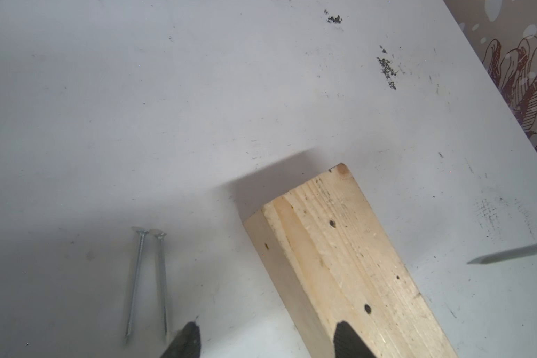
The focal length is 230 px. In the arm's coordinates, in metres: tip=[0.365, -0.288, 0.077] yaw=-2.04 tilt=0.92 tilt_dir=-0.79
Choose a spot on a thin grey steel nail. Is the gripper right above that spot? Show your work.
Thin grey steel nail: at (140, 232)
Spot straight below the gripper: (227, 321)
Offset right in the image ≈ -0.059 m
Offset up in the image ≈ 0.048 m
Image right, in the arm's axes = (cos(yaw), sin(yaw)) = (cos(-2.04), sin(-2.04)) = (-0.452, -0.892)
Image up, in the arm's axes = (-sin(yaw), cos(yaw)) = (0.892, -0.452)
Move = offset right × image right + offset up × image up = -0.059 × (-0.452, -0.892) + 0.048 × (0.892, -0.452) = (0.069, 0.031) m
Goal = tip + move = (0.365, -0.288) + (0.069, 0.031) = (0.434, -0.257) m
Length of the move = √(0.069² + 0.031²) = 0.076 m
Lined up (within 0.02 m)? 0.076 ≥ 0.02, so no
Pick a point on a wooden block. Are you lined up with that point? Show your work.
Wooden block: at (340, 276)
Spot straight below the gripper: (227, 321)
Offset right in the image ≈ 0.058 m
Offset up in the image ≈ 0.024 m
Image right, in the arm's axes = (cos(yaw), sin(yaw)) = (cos(-2.04), sin(-2.04)) = (-0.452, -0.892)
Image up, in the arm's axes = (-sin(yaw), cos(yaw)) = (0.892, -0.452)
Move = offset right × image right + offset up × image up = 0.058 × (-0.452, -0.892) + 0.024 × (0.892, -0.452) = (-0.005, -0.063) m
Goal = tip + move = (0.365, -0.288) + (-0.005, -0.063) = (0.360, -0.351) m
Length of the move = √((-0.005)² + (-0.063)²) = 0.063 m
Lined up (within 0.02 m)? 0.063 ≥ 0.02, so no
